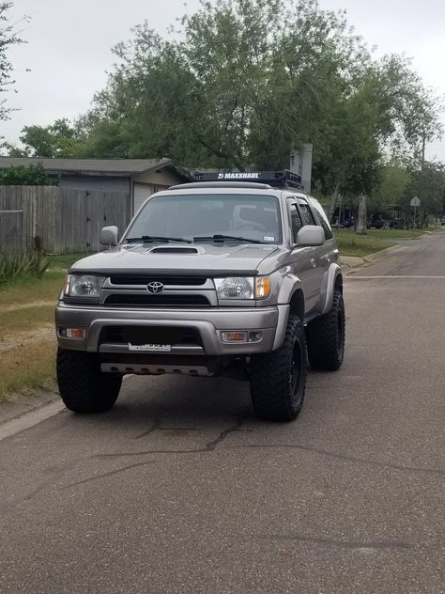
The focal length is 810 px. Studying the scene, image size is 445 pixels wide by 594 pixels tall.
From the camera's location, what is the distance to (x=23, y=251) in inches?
678

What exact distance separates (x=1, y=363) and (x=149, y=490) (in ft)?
12.9

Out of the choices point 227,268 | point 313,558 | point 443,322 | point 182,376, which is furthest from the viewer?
point 443,322

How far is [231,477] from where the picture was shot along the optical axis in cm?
530

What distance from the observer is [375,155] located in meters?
35.0

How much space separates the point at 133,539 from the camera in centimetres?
429

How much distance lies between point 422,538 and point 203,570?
122 centimetres

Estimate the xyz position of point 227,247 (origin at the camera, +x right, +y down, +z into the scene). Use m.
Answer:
(0.04, -0.42, 6.90)

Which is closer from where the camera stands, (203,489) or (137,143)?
(203,489)

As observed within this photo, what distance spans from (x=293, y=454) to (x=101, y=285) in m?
2.01

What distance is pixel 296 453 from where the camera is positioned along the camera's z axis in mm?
5855

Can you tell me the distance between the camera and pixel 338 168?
101ft

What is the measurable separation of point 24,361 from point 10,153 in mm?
63836

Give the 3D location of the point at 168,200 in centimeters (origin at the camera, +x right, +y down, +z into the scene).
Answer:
(-52, -94, 789)

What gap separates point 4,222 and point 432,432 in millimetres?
15915

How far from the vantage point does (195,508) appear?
4.75 metres

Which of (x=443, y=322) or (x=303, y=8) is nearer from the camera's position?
(x=443, y=322)

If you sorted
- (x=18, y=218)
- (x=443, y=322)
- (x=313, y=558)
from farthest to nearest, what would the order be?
(x=18, y=218), (x=443, y=322), (x=313, y=558)

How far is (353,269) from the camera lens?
25562 millimetres

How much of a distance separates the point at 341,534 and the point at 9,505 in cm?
198

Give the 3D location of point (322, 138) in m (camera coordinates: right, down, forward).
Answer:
(3.28, -5.19, 26.62)

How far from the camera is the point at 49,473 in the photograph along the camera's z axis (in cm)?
546

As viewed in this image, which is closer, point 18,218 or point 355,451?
point 355,451
